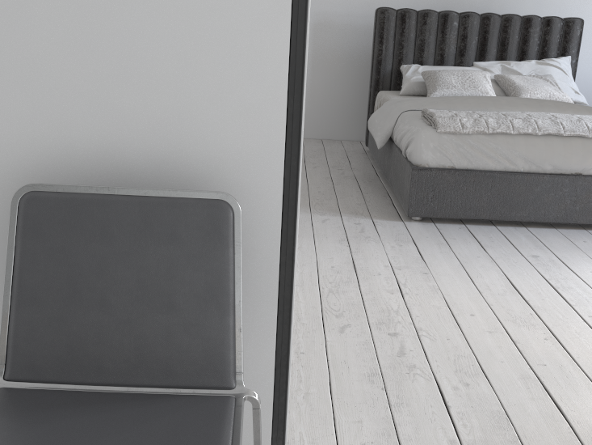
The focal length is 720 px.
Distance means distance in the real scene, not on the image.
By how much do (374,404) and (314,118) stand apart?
449cm

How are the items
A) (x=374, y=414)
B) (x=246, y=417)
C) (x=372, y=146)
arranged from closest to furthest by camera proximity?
(x=246, y=417) → (x=374, y=414) → (x=372, y=146)

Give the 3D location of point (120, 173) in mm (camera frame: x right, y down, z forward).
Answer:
(-346, -97, 1417)

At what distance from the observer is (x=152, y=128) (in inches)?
54.8

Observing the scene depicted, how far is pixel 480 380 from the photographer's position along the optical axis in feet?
7.63

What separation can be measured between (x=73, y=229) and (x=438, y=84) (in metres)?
4.21

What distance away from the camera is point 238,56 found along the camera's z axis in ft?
4.44

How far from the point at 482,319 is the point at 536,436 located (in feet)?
2.60

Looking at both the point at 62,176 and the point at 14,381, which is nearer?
the point at 14,381

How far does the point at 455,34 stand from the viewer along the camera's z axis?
5707mm

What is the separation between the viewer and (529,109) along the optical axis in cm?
460

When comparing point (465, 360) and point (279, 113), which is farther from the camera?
point (465, 360)

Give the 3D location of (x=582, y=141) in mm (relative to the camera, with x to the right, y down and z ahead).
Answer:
(1573, -445, 3914)

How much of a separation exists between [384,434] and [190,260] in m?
0.97

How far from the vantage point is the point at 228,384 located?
1330 millimetres

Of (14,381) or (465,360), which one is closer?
(14,381)

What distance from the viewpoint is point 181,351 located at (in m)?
1.33

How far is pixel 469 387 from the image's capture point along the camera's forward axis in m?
2.28

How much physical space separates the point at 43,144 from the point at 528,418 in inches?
61.7

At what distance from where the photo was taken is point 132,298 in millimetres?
1319

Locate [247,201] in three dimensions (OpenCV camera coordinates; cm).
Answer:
(-10, -4, 144)

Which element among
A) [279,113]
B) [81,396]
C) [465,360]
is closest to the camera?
[81,396]

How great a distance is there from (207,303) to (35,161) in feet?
1.47
